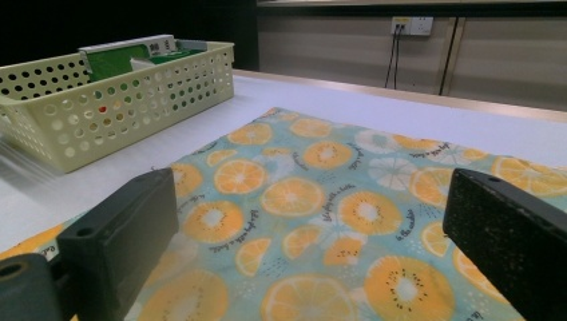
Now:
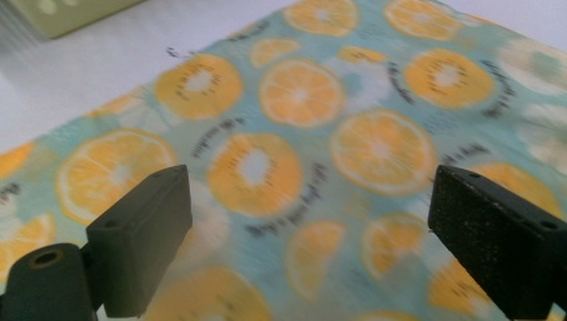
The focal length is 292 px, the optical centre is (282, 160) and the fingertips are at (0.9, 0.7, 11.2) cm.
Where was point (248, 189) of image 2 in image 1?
[209, 229]
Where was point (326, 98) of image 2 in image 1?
[257, 176]
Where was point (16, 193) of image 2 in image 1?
[53, 251]
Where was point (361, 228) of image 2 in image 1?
[281, 237]
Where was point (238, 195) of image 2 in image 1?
[203, 233]
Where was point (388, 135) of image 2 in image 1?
[295, 189]
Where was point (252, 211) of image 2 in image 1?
[212, 240]
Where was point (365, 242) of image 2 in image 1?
[284, 243]
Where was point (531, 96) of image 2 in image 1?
[373, 155]
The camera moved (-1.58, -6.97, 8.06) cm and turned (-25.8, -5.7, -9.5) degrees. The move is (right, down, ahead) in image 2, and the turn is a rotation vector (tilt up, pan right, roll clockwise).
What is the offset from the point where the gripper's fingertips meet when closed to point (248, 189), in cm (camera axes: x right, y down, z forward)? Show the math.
Same point in image 1: (209, 229)
Lens distortion: small
With the camera's turn undone = (209, 229) rotated by (25.8, 5.7, 9.5) degrees = (240, 85)
Disparity in y = 85 - 189 = -104 px
Pixels from centre = 85 - 160 = -75 px
Depth = (focal length · move down - pixels from centre · move ahead) / disparity = (292 · (-6.97) - (-75) · 8.06) / (-104) = (-2035.24 - (-604.5)) / (-104) = -1430.74 / (-104) = 13.8 cm
Right of the camera = (x - centre x) · depth / focal length = (248 - 282) · 13.8 / 292 = -1.6 cm
Down from the camera = (y - centre y) · depth / focal length = (189 - 160) · 13.8 / 292 = 1.4 cm
Offset = (right, down, depth) - fingertips = (-1.6, 1.4, 13.8) - (0.9, 0.7, 11.2) = (-2.5, 0.7, 2.6) cm
Would the fingertips close on that exact spot? no
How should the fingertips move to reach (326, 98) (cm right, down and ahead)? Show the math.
Same point in image 1: (257, 176)
Lens distortion: small
With the camera's turn undone = (257, 176) rotated by (25.8, 5.7, 9.5) degrees = (295, 36)
Disparity in y = 36 - 98 = -62 px
Pixels from centre = 36 - 160 = -124 px
Depth = (focal length · move down - pixels from centre · move ahead) / disparity = (292 · (-6.97) - (-124) · 8.06) / (-62) = (-2035.24 - (-999.44)) / (-62) = -1035.8 / (-62) = 16.7 cm
Right of the camera = (x - centre x) · depth / focal length = (326 - 282) · 16.7 / 292 = 2.5 cm
Down from the camera = (y - centre y) · depth / focal length = (98 - 160) · 16.7 / 292 = -3.5 cm
Offset = (right, down, depth) - fingertips = (2.5, -3.5, 16.7) - (0.9, 0.7, 11.2) = (1.6, -4.2, 5.5) cm
Would the fingertips close on that exact spot? no
